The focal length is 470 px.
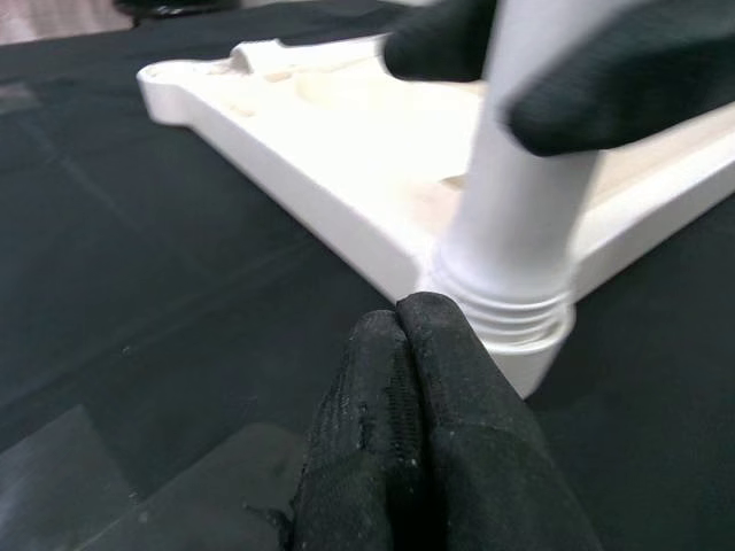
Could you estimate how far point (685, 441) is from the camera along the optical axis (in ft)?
0.624

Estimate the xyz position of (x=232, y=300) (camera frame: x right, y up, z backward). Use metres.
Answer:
(-0.072, -0.012, -0.241)

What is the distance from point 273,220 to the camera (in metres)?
0.287

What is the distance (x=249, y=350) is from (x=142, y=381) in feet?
0.156

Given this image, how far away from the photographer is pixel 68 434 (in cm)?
18.6

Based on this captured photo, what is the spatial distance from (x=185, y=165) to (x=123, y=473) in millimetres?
232

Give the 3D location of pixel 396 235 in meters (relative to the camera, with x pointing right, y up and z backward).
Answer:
(0.011, 0.019, -0.220)

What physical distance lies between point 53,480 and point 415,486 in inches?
6.85

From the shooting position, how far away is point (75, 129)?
393 mm

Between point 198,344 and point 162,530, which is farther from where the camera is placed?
point 198,344

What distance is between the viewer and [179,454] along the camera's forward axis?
180 millimetres

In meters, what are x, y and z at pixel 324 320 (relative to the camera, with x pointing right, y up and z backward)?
(-0.024, -0.021, -0.229)

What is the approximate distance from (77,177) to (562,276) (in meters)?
0.333

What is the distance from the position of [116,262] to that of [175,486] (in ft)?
0.475

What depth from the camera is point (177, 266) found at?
0.853 ft

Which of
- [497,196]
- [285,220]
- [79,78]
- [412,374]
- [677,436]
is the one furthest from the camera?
[79,78]

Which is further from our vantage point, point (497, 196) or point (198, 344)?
point (198, 344)

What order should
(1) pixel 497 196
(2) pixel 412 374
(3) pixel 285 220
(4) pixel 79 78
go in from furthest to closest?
(4) pixel 79 78 > (3) pixel 285 220 > (1) pixel 497 196 > (2) pixel 412 374

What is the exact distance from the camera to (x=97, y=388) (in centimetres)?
20.3

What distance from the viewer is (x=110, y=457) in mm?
179

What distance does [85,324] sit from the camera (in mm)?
228

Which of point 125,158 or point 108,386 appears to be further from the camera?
point 125,158

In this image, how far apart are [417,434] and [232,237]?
238 mm
